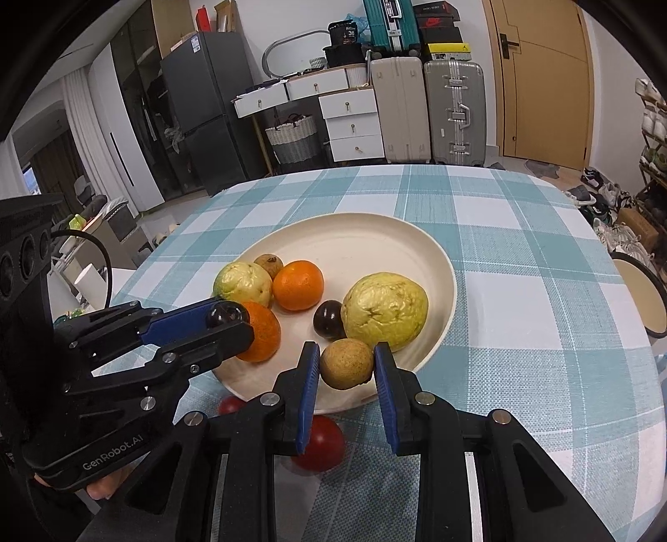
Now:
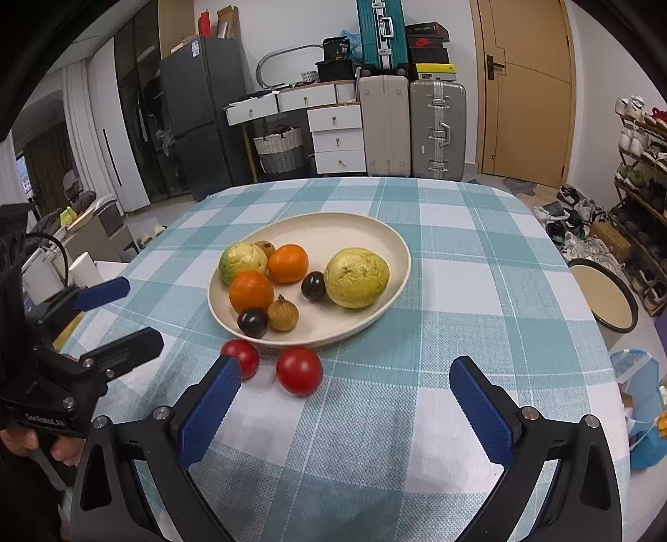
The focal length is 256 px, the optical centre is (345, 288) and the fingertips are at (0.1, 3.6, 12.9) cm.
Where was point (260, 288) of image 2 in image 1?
[261, 327]
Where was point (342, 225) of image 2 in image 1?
[364, 229]
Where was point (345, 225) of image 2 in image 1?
[368, 228]
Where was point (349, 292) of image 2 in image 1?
[377, 342]
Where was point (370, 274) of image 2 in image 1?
[404, 315]
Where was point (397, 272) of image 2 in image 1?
[438, 294]
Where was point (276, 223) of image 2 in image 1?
[285, 228]
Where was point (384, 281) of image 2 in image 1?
[422, 318]
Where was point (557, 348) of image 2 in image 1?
[615, 388]
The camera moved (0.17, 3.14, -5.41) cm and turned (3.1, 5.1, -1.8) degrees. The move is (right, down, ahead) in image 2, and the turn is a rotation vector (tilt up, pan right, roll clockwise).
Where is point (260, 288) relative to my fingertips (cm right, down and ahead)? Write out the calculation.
Same point in image 1: (261, 327)
Lens distortion: small
With the camera's turn undone = (261, 327) rotated by (-3.1, -5.1, 1.8) degrees = (232, 340)
Disparity in y = 340 − 288 = 52 px
Pixels from centre = 340 − 288 = 52 px
Depth = (focal length × move down − pixels from centre × move ahead) / disparity = (256 × 3.14 − 52 × (-5.41)) / 52 = (803.84 − (-281.32)) / 52 = 1085.16 / 52 = 20.9 cm
Right of the camera ≈ -7.2 cm
Down from the camera ≈ 0.0 cm
Offset = (right, down, depth) − fingertips = (-7.2, 0.0, 20.9) − (0.1, 3.6, 12.9) = (-7.3, -3.6, 8.0) cm
Would the fingertips close on that exact spot? no
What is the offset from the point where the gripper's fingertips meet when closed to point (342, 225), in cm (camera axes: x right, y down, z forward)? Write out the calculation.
Same point in image 1: (364, 229)
Lens distortion: small
With the camera's turn undone = (364, 229) rotated by (-3.1, -5.1, 1.8) degrees = (343, 244)
Disparity in y = 244 − 225 = 19 px
Pixels from centre = 244 − 288 = -44 px
Depth = (focal length × move down − pixels from centre × move ahead) / disparity = (256 × 3.14 − (-44) × (-5.41)) / 19 = (803.84 − 238.04) / 19 = 565.8 / 19 = 29.8 cm
Right of the camera = (x − centre x) × depth / focal length = (342 − 345) × 29.8 / 256 = -0.3 cm
Down from the camera = (y − centre y) × depth / focal length = (225 − 288) × 29.8 / 256 = -7.3 cm
Offset = (right, down, depth) − fingertips = (-0.3, -7.3, 29.8) − (0.1, 3.6, 12.9) = (-0.4, -10.9, 16.9) cm
Would the fingertips close on that exact spot? no
